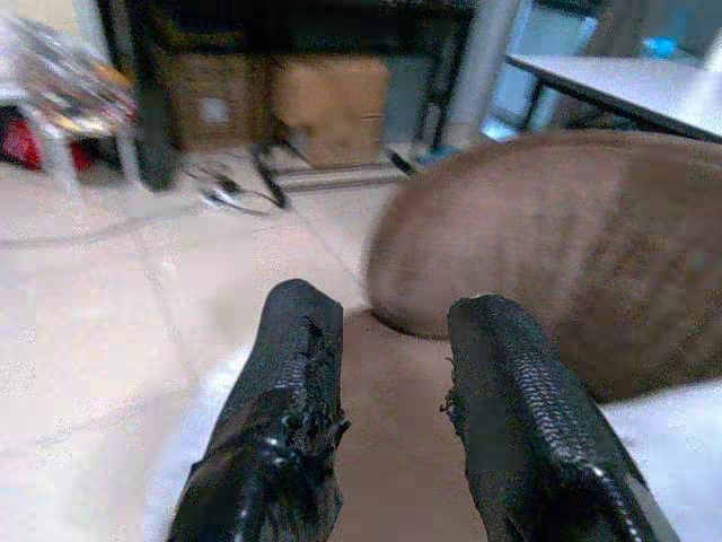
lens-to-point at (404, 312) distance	72.0 cm.
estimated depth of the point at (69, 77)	135.0 cm.
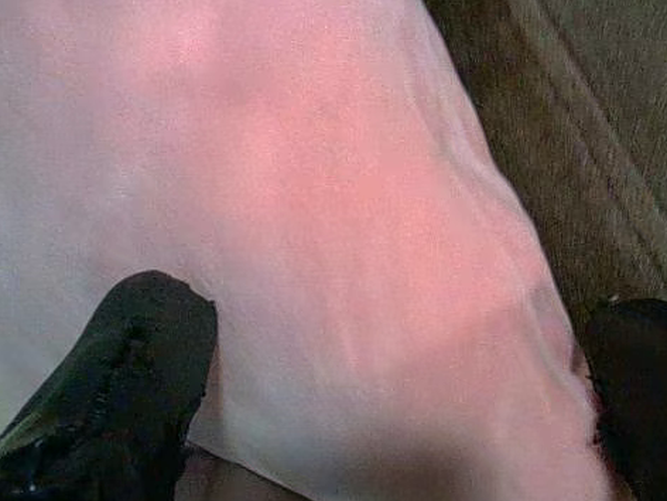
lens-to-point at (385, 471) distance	9.9 cm.
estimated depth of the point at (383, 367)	9.8 cm.
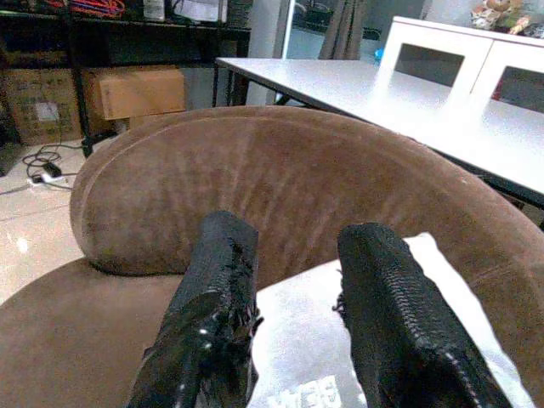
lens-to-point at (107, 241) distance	64.6 cm.
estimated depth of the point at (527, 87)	100.6 cm.
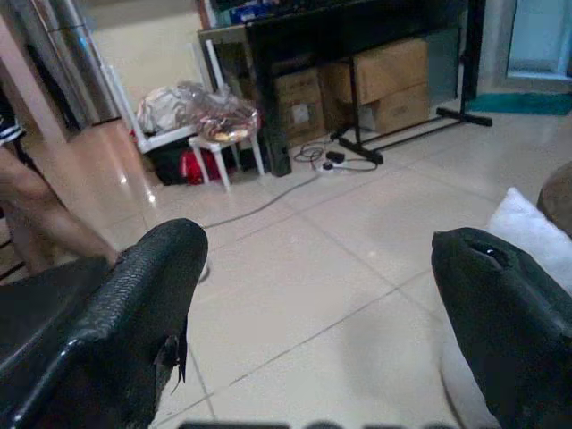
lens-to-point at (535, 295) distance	6.6 cm.
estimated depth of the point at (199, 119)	158.4 cm.
